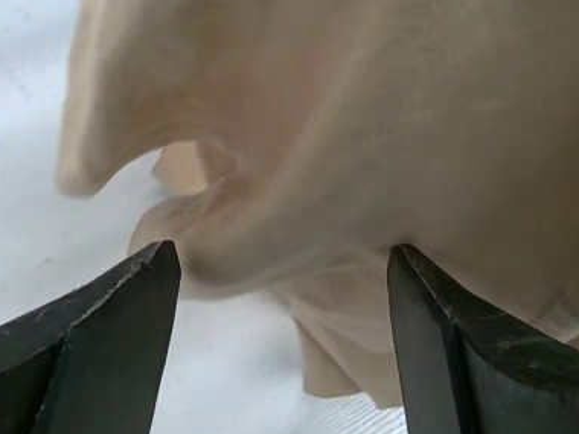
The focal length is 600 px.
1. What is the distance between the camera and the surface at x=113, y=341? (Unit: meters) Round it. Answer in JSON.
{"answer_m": 0.10}
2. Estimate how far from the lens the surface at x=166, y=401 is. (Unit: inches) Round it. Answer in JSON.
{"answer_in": 15}
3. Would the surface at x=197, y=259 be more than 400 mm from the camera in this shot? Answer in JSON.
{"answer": false}
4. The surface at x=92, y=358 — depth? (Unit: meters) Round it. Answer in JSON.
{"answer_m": 0.09}
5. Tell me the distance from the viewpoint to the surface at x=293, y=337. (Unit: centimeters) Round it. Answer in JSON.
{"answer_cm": 40}
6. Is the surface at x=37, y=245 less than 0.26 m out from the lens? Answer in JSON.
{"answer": false}
